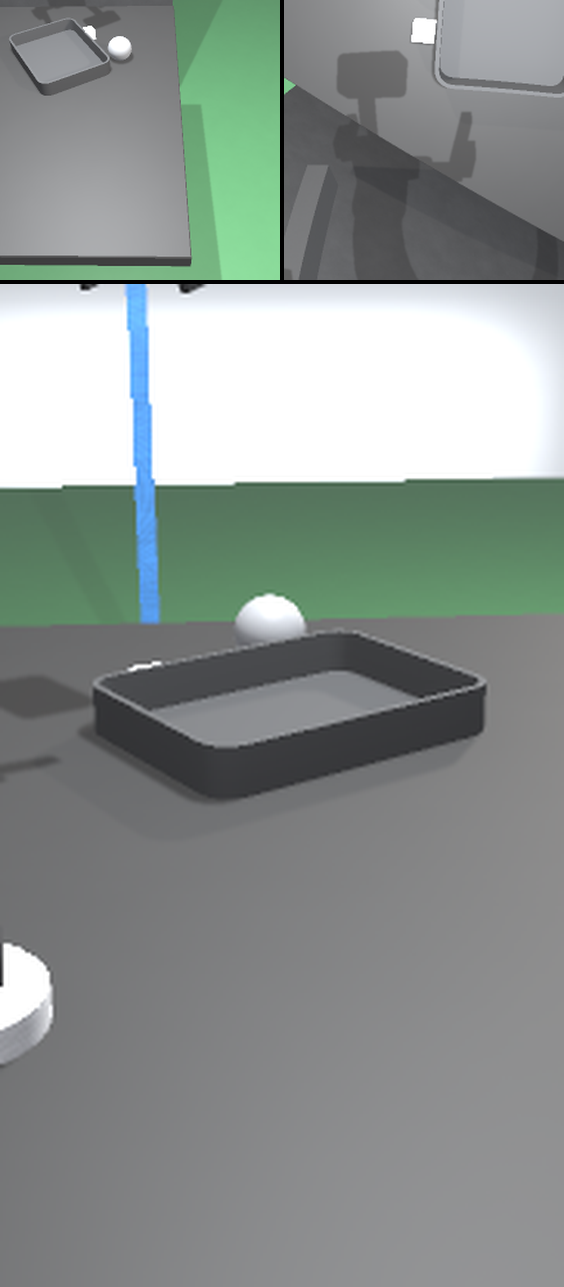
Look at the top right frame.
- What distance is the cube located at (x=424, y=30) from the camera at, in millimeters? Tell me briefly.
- Seen from the camera, the cube located at (x=424, y=30) lies at a depth of 352 mm.
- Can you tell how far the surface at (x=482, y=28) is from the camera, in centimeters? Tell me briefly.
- Looking through the camera, the surface at (x=482, y=28) is about 36.7 cm away.
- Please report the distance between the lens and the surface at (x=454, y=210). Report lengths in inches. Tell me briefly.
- The surface at (x=454, y=210) lies at roughly 34.6 in from the camera.
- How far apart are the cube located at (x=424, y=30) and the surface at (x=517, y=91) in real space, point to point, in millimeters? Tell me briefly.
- As the crow flies, the cube located at (x=424, y=30) to the surface at (x=517, y=91) is 134 mm.
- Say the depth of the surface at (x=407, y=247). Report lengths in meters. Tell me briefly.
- Seen from the camera, the surface at (x=407, y=247) lies at a depth of 0.663 m.
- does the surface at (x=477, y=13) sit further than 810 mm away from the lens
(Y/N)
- N
